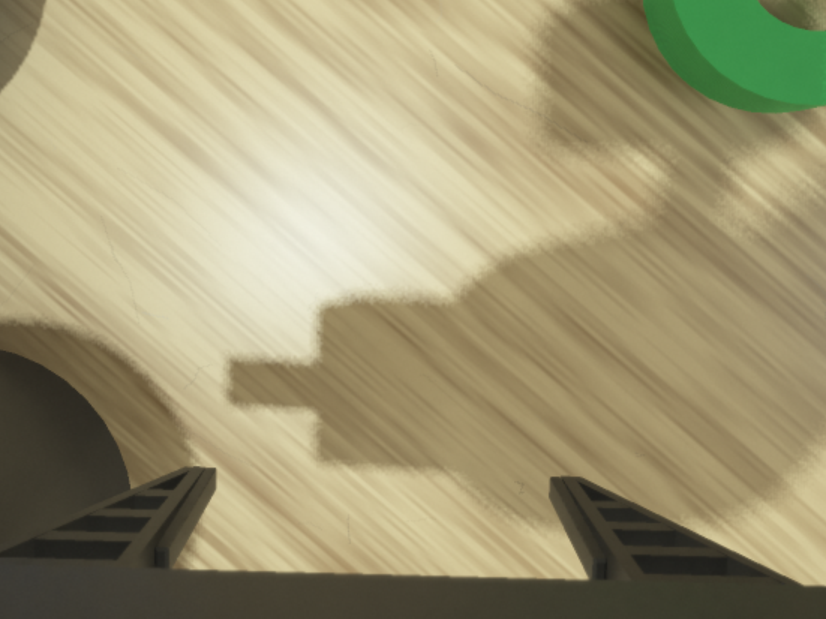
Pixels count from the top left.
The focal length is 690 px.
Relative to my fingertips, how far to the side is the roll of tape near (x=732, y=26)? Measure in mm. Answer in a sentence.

That's 71 mm right.

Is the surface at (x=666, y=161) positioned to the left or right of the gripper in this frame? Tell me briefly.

Right, that's it.

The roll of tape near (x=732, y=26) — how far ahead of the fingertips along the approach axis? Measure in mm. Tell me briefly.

14 mm along the approach axis.

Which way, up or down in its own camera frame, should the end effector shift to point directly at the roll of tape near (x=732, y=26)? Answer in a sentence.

That's a move up.

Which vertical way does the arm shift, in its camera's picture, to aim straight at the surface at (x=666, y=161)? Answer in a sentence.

The answer is up.

